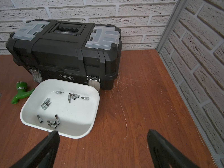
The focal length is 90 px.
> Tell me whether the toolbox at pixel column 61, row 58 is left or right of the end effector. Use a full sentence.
The toolbox at pixel column 61, row 58 lies to the gripper's left.
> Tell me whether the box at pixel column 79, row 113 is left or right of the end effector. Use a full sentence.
The box at pixel column 79, row 113 lies to the gripper's left.
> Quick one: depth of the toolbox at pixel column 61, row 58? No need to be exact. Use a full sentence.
The toolbox at pixel column 61, row 58 has a depth from the camera of 0.31 meters.
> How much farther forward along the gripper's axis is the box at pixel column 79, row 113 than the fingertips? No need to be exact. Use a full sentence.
Along where the gripper points, the separation between its tips and the box at pixel column 79, row 113 is 0.21 meters.
